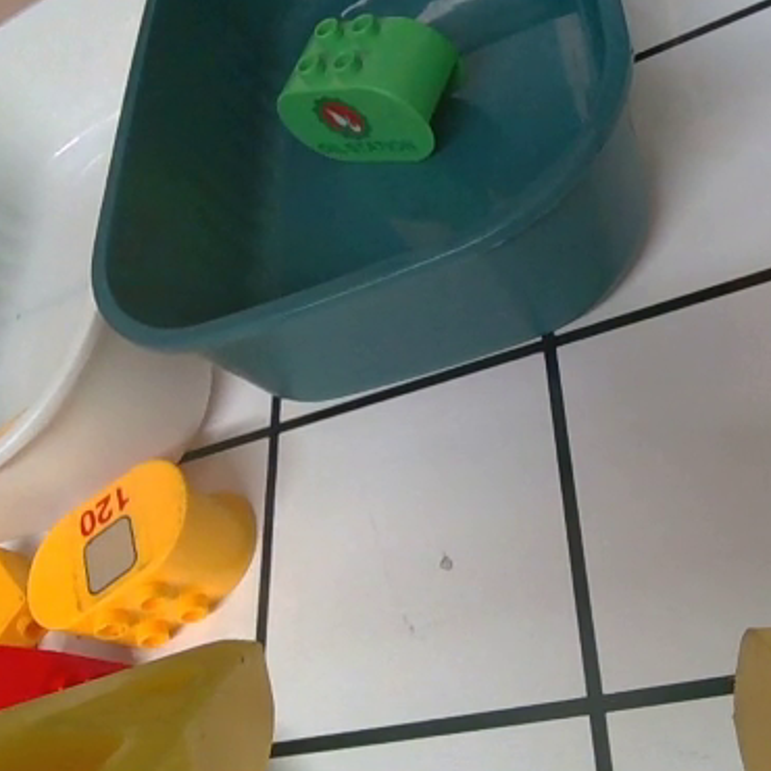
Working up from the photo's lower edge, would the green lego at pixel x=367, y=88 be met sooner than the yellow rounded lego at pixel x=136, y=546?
no

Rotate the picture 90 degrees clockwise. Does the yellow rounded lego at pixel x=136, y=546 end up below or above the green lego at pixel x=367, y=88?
above

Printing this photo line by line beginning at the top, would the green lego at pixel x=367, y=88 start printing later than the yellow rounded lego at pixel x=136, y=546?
no

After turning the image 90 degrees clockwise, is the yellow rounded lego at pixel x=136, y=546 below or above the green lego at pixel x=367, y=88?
above

